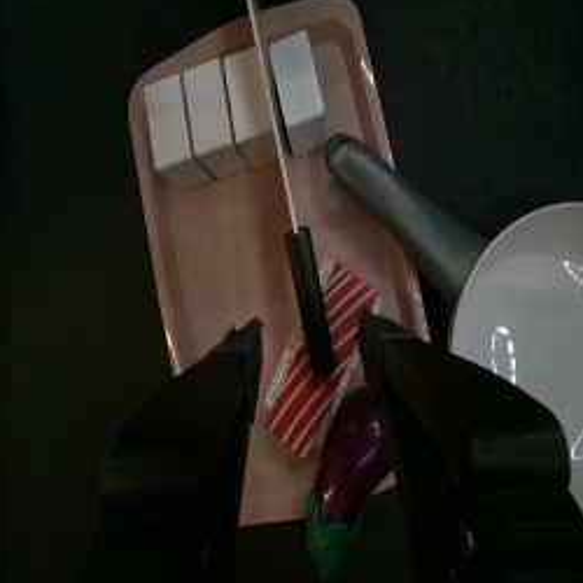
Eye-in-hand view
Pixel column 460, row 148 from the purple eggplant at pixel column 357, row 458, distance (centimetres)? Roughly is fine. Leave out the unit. 14
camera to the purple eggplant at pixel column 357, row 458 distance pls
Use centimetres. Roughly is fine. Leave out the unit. 18
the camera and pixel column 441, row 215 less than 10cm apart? Nope.
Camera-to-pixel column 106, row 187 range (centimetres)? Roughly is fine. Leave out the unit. 24
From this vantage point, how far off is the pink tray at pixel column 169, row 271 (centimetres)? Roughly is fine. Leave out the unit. 22
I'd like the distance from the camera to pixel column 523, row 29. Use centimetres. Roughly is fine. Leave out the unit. 20
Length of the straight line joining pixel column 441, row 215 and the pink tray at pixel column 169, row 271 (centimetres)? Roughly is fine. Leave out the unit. 16
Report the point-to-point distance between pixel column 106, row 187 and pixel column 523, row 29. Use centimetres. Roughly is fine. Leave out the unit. 27
